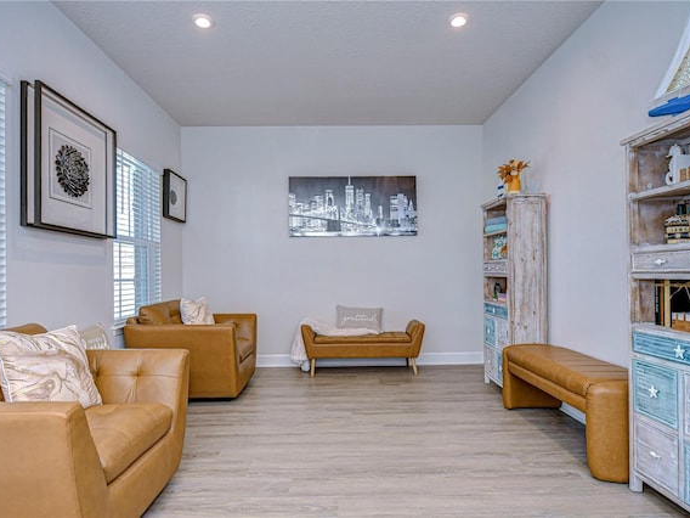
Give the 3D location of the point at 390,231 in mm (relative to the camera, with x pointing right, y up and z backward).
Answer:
(551, 331, -5085)

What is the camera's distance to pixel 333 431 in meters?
3.03

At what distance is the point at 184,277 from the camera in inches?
199

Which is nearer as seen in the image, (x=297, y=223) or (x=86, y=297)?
(x=86, y=297)

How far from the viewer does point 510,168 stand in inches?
151

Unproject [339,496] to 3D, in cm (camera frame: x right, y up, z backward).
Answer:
(-3, -123, -217)

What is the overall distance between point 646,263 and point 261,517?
2249mm

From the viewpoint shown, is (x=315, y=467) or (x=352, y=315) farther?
(x=352, y=315)

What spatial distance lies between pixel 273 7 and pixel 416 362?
380 centimetres

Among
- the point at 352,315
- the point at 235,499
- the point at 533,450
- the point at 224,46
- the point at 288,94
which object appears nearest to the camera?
the point at 235,499

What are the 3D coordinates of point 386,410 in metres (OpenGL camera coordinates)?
(0.35, -1.26, -3.47)

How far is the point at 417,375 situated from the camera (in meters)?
4.59

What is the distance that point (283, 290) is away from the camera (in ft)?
16.7

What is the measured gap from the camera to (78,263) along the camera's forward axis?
294 centimetres

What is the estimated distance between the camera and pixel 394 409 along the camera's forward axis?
11.5 ft

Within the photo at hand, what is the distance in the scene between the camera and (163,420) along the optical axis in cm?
208

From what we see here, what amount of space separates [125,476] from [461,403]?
2709 millimetres

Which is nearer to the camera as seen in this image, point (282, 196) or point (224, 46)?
point (224, 46)

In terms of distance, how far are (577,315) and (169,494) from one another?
9.81 feet

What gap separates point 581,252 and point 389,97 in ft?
7.66

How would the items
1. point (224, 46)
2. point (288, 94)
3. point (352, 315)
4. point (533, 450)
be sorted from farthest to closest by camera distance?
1. point (352, 315)
2. point (288, 94)
3. point (224, 46)
4. point (533, 450)

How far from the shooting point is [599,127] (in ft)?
9.65

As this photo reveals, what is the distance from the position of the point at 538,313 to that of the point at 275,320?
293cm
